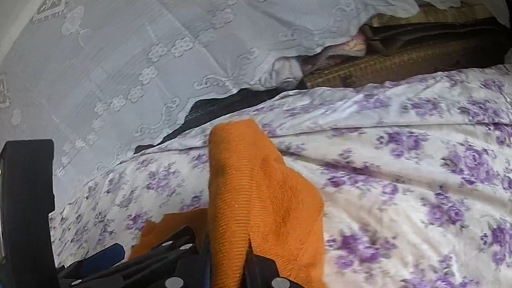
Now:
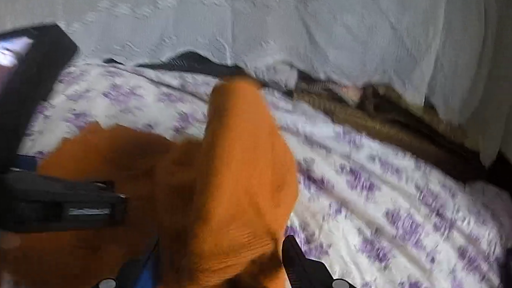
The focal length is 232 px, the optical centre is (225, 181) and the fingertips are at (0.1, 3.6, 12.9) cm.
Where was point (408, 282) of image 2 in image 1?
[491, 231]
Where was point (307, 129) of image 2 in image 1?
[328, 118]
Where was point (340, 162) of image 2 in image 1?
[375, 135]
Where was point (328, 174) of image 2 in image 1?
[368, 155]
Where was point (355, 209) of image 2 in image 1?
[411, 178]
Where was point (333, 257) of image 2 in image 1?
[402, 247]
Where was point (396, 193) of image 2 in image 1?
[445, 131]
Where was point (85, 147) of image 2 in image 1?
[147, 248]
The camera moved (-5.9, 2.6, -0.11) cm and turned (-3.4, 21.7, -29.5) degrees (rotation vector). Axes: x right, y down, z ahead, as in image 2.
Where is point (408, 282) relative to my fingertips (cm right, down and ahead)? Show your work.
In image 1: (491, 231)
Lens distortion: too large to triangulate
Estimated depth ~ 16.9 cm
Right of the camera ~ 19.3 cm
Down from the camera ~ 10.6 cm
Offset = (right, down, depth) - fingertips = (19.3, 10.6, 16.9) - (0.1, 3.6, 12.9) = (19.2, 7.0, 4.0) cm
Would the fingertips close on that exact spot? no
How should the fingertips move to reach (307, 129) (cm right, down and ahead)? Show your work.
In image 1: (328, 118)
Lens distortion: too large to triangulate
Estimated depth ~ 30.2 cm
Right of the camera ~ 11.3 cm
Down from the camera ~ -7.3 cm
Offset = (right, down, depth) - fingertips = (11.3, -7.3, 30.2) - (0.1, 3.6, 12.9) = (11.2, -10.9, 17.3) cm
Would the fingertips close on that exact spot? no
